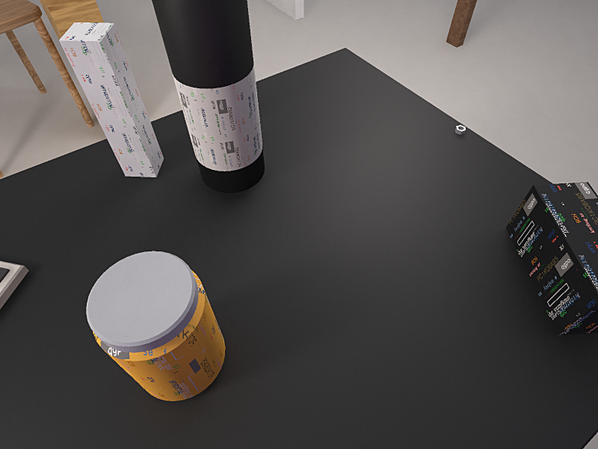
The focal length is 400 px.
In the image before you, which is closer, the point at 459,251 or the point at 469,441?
the point at 469,441

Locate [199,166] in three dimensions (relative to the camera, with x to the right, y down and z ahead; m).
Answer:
(-0.128, -0.075, 0.515)

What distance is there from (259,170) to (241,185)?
0.031 meters

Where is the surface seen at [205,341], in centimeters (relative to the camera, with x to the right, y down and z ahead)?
(-7.5, 9.4, 32.2)

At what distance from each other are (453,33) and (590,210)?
6.215ft

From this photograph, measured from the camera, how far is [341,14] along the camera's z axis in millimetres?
2244

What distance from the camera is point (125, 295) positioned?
289mm

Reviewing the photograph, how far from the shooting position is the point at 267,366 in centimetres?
38.4

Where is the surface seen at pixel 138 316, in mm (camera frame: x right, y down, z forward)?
(-112, 65, 279)

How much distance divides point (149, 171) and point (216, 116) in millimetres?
160

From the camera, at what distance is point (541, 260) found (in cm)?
42.0

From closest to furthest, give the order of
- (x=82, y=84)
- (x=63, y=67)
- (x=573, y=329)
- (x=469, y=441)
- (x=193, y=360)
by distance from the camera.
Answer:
(x=193, y=360)
(x=469, y=441)
(x=573, y=329)
(x=82, y=84)
(x=63, y=67)

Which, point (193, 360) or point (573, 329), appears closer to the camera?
point (193, 360)

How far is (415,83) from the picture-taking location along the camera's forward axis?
1812 millimetres

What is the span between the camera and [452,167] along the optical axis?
55.2cm

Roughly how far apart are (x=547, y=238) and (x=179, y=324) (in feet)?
1.201

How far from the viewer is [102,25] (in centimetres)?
41.6

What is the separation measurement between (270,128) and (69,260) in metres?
0.326

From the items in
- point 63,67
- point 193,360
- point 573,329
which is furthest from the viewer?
point 63,67

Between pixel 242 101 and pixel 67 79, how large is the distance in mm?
1367

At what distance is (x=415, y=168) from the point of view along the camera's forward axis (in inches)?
21.74

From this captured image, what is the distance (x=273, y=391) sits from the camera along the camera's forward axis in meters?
0.370
